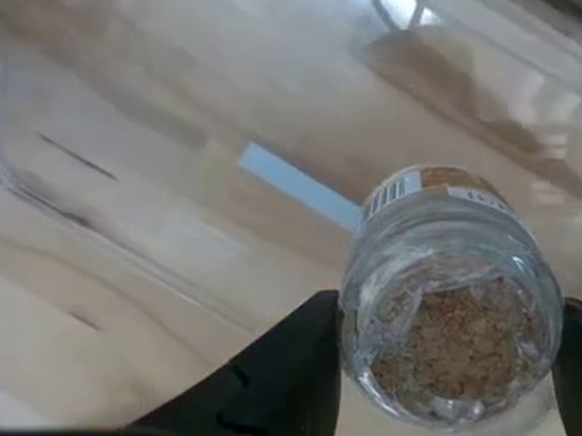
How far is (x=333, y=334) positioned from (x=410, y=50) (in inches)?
4.71

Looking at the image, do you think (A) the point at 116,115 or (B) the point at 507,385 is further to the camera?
(A) the point at 116,115

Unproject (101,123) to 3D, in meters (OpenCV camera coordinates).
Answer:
(-0.063, -0.032, 0.210)

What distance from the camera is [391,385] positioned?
0.300 feet

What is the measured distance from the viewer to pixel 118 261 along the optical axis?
220 millimetres

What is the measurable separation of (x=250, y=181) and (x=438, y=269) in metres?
0.121

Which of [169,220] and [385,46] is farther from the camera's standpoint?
[169,220]

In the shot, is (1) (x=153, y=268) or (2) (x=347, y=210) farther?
(1) (x=153, y=268)

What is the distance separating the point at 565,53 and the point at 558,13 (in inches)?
0.49

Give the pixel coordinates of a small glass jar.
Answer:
[449,317]

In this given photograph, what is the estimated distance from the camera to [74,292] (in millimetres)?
227

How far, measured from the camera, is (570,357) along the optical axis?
8.6cm

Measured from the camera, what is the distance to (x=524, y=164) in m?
0.179

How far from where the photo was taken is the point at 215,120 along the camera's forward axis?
7.88 inches

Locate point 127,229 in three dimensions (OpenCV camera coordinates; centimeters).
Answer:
(-5.6, 0.4, 21.7)

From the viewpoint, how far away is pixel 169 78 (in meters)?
0.200

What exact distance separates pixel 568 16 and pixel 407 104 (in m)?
0.057

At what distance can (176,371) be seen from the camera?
0.226 metres
